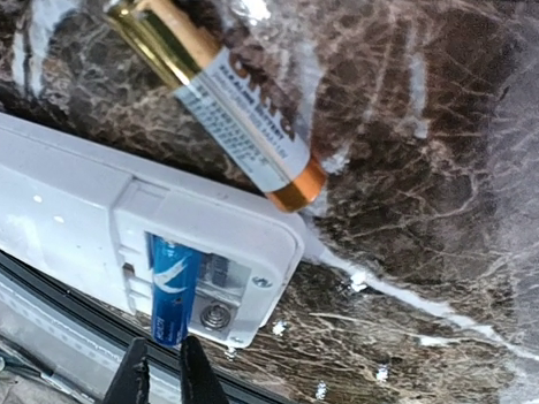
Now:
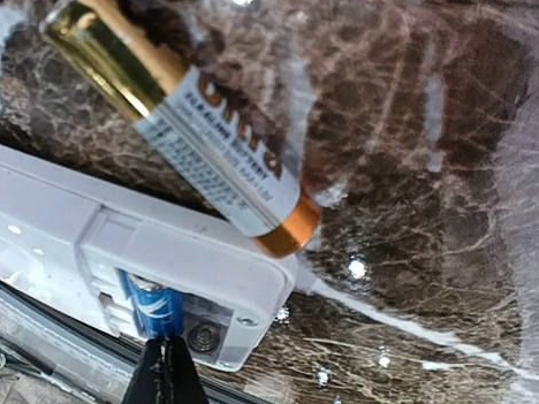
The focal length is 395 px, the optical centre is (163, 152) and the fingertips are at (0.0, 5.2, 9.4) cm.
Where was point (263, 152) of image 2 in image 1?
[279, 118]
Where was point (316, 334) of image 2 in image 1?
[321, 308]
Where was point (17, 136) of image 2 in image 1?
[54, 116]
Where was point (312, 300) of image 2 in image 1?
[318, 270]
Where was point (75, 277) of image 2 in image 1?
[105, 244]
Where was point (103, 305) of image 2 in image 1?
[125, 277]
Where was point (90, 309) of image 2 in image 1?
[113, 281]
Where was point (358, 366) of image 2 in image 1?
[360, 344]
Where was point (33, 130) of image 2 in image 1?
[71, 109]
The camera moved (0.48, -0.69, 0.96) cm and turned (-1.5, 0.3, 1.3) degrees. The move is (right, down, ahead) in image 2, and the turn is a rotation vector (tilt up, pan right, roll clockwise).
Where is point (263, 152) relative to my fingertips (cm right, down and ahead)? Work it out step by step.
Match in image 1: (279, 118)
Lens distortion: small
Without the rotation = (279, 118) rotated by (1.5, -0.3, -1.3) degrees = (276, 105)
Disparity in y = 105 - 152 = -47 px
Pixels from centre = 105 - 152 = -47 px
Depth = (focal length * move down - pixels from centre * move ahead) / disparity = (395 * (-0.69) - (-47) * 0.96) / (-47) = (-272.55 - (-45.12)) / (-47) = -227.43 / (-47) = 4.8 cm
Right of the camera = (x - centre x) * depth / focal length = (263 - 163) * 4.8 / 395 = 1.2 cm
Down from the camera = (y - centre y) * depth / focal length = (152 - 152) * 4.8 / 395 = 0.0 cm
From the fingertips = (right, down, depth) - fingertips = (1.2, 0.0, 4.8) - (0.0, 5.2, 9.4) = (1.2, -5.2, -4.6) cm
Between the fingers? no
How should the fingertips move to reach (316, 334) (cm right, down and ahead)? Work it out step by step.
Match in image 1: (321, 308)
Lens distortion: too large to triangulate
Depth ~ 8.6 cm
Right of the camera ~ 3.8 cm
Down from the camera ~ 4.5 cm
From the fingertips = (right, down, depth) - fingertips = (3.8, 4.5, 8.6) - (0.0, 5.2, 9.4) = (3.8, -0.7, -0.8) cm
Between the fingers? maybe
